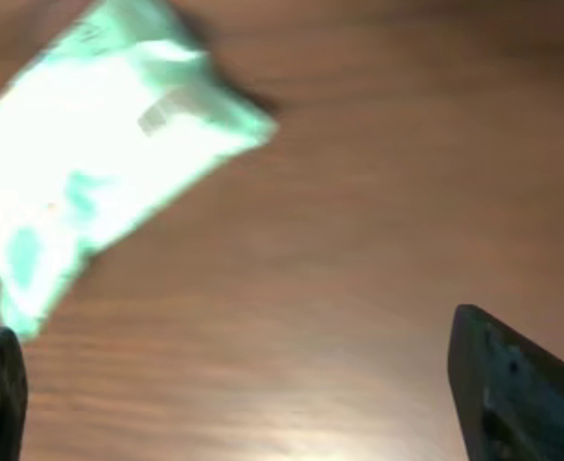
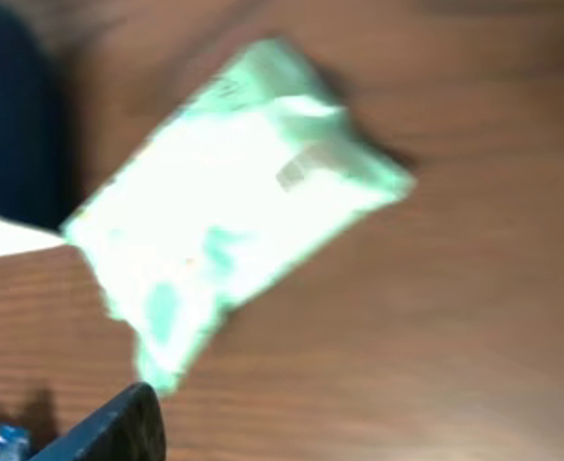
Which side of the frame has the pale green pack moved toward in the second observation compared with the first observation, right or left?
Right.
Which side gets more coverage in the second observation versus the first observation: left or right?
Left.
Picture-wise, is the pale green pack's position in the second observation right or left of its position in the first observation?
Right.
